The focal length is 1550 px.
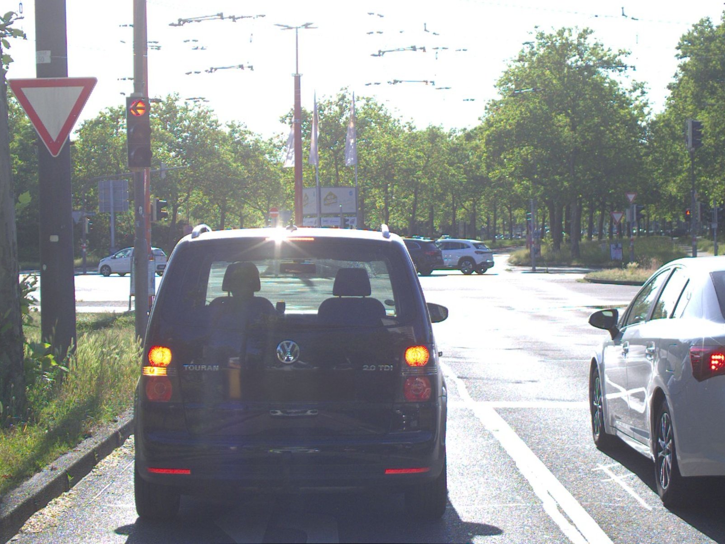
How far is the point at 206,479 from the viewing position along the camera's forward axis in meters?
7.82

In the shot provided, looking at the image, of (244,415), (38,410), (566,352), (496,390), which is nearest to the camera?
(244,415)

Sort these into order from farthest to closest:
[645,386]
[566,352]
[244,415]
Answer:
1. [566,352]
2. [645,386]
3. [244,415]

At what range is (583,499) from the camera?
31.1 ft

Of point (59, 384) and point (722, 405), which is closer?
point (722, 405)

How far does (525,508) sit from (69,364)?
5.77m

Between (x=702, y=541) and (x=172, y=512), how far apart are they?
2.84m

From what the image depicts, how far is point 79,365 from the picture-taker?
14.2 metres

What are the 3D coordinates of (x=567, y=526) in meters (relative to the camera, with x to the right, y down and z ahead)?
(1.13, 1.39, 8.58)

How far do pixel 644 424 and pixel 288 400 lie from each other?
3174 mm

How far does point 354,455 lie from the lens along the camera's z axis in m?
7.98

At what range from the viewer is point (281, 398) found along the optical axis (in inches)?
314

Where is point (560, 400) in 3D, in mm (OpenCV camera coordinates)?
(1986, 1277, 15631)

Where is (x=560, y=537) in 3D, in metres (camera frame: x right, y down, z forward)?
(1.04, 1.39, 8.20)

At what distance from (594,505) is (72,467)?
3279 millimetres

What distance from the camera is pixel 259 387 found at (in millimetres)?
8003

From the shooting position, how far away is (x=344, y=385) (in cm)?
809

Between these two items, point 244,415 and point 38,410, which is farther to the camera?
point 38,410

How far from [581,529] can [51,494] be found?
2.98 m

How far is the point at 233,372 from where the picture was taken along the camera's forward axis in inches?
314

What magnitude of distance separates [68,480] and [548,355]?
1346cm

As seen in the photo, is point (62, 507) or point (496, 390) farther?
point (496, 390)

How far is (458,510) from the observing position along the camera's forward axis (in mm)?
9100
